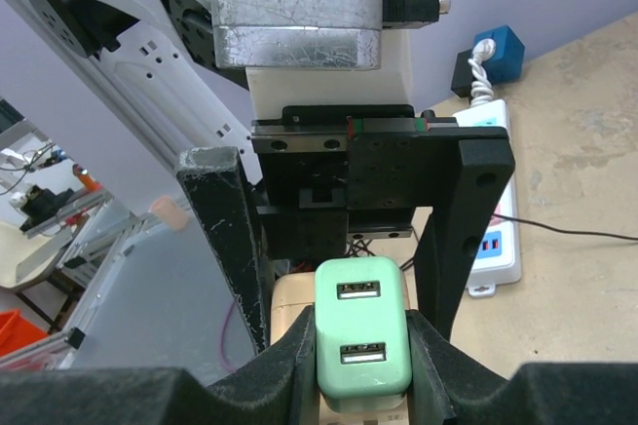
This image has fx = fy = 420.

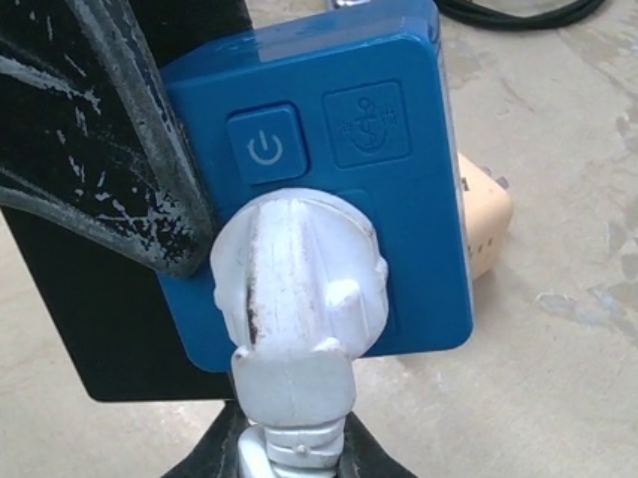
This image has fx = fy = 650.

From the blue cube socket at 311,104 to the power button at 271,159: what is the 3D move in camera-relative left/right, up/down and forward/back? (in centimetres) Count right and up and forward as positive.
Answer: -0.7, -0.8, 0.4
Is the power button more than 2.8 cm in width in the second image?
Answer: no
